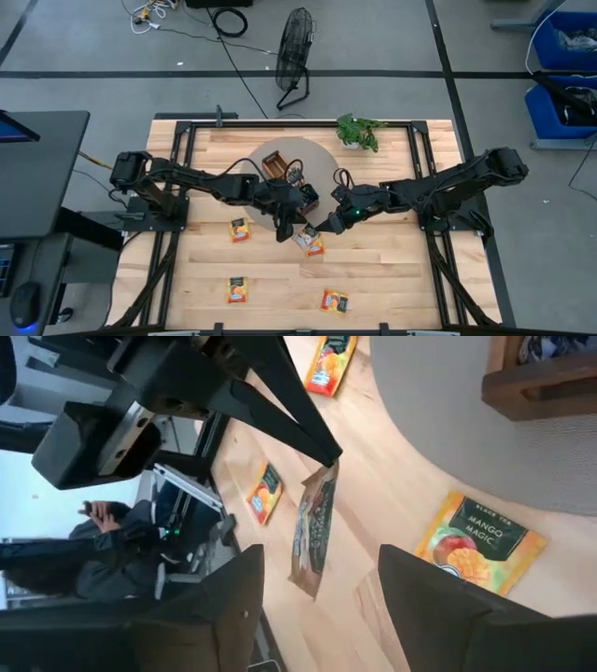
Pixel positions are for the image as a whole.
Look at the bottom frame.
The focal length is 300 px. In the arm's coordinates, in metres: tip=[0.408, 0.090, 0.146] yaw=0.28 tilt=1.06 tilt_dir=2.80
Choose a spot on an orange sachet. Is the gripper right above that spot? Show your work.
Orange sachet: pixel (480, 546)
Going straight down, the gripper lands at: (504, 559)
Error right in the picture ≈ -0.013 m
Error up in the picture ≈ 0.008 m
Picture right, in the arm's axes = (cos(yaw), sin(yaw)) = (cos(0.28), sin(0.28)) = (0.961, 0.276)
Picture up, in the arm's axes = (-sin(yaw), cos(yaw)) = (-0.276, 0.961)
Move = error right · picture right + error up · picture up = -0.013 · (0.961, 0.276) + 0.008 · (-0.276, 0.961) = (-0.015, 0.004) m
Target = tip + move = (0.408, 0.090) + (-0.015, 0.004) = (0.393, 0.094) m
Distance to move = √((-0.015)² + 0.004²) = 0.016 m
Lined up (within 0.02 m)? 0.016 < 0.02, so yes
